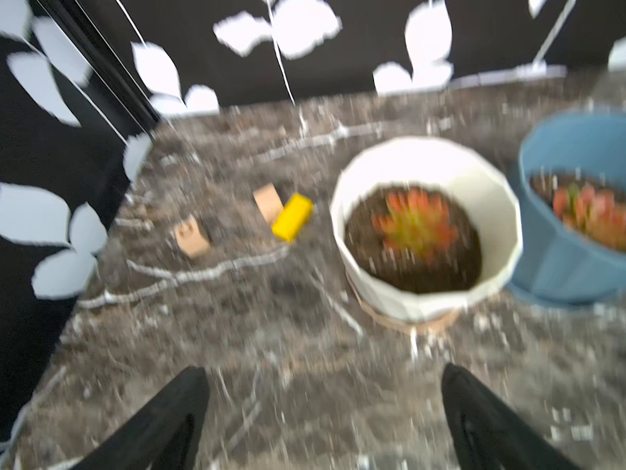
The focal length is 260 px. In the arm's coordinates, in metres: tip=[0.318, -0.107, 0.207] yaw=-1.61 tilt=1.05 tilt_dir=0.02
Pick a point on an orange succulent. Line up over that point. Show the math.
Orange succulent: at (414, 227)
Going straight down, the gripper lands at: (343, 398)
Error right in the picture ≈ 0.067 m
Error up in the picture ≈ 0.110 m
Picture right, in the arm's axes = (cos(yaw), sin(yaw)) = (cos(-1.61), sin(-1.61)) = (-0.039, -0.999)
Picture up, in the arm's axes = (-sin(yaw), cos(yaw)) = (0.999, -0.039)
Move = error right × picture right + error up × picture up = 0.067 × (-0.039, -0.999) + 0.110 × (0.999, -0.039) = (0.107, -0.071) m
Goal = tip + move = (0.318, -0.107) + (0.107, -0.071) = (0.425, -0.178) m
Length of the move = √(0.107² + (-0.071)²) = 0.128 m
Lined up before the move (within 0.02 m)? 0.128 ≥ 0.02, so no
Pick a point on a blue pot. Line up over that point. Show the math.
Blue pot: at (573, 271)
Going straight down, the gripper lands at: (343, 398)
Error right in the picture ≈ 0.181 m
Error up in the picture ≈ 0.073 m
Picture right, in the arm's axes = (cos(yaw), sin(yaw)) = (cos(-1.61), sin(-1.61)) = (-0.039, -0.999)
Picture up, in the arm's axes = (-sin(yaw), cos(yaw)) = (0.999, -0.039)
Move = error right × picture right + error up × picture up = 0.181 × (-0.039, -0.999) + 0.073 × (0.999, -0.039) = (0.066, -0.184) m
Goal = tip + move = (0.318, -0.107) + (0.066, -0.184) = (0.384, -0.291) m
Length of the move = √(0.066² + (-0.184)²) = 0.195 m
Lined up before the move (within 0.02 m)? 0.195 ≥ 0.02, so no
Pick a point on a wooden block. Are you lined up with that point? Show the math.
Wooden block: at (193, 243)
Going straight down, the gripper lands at: (343, 398)
Error right in the picture ≈ -0.185 m
Error up in the picture ≈ 0.159 m
Picture right, in the arm's axes = (cos(yaw), sin(yaw)) = (cos(-1.61), sin(-1.61)) = (-0.039, -0.999)
Picture up, in the arm's axes = (-sin(yaw), cos(yaw)) = (0.999, -0.039)
Move = error right × picture right + error up × picture up = -0.185 × (-0.039, -0.999) + 0.159 × (0.999, -0.039) = (0.166, 0.179) m
Goal = tip + move = (0.318, -0.107) + (0.166, 0.179) = (0.484, 0.072) m
Length of the move = √(0.166² + 0.179²) = 0.244 m
Lined up (within 0.02 m)? 0.244 ≥ 0.02, so no
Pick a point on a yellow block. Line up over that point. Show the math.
Yellow block: at (297, 211)
Going straight down, the gripper lands at: (343, 398)
Error right in the picture ≈ -0.053 m
Error up in the picture ≈ 0.199 m
Picture right, in the arm's axes = (cos(yaw), sin(yaw)) = (cos(-1.61), sin(-1.61)) = (-0.039, -0.999)
Picture up, in the arm's axes = (-sin(yaw), cos(yaw)) = (0.999, -0.039)
Move = error right × picture right + error up × picture up = -0.053 × (-0.039, -0.999) + 0.199 × (0.999, -0.039) = (0.201, 0.045) m
Goal = tip + move = (0.318, -0.107) + (0.201, 0.045) = (0.519, -0.062) m
Length of the move = √(0.201² + 0.045²) = 0.206 m
Lined up before the move (within 0.02 m)? 0.206 ≥ 0.02, so no
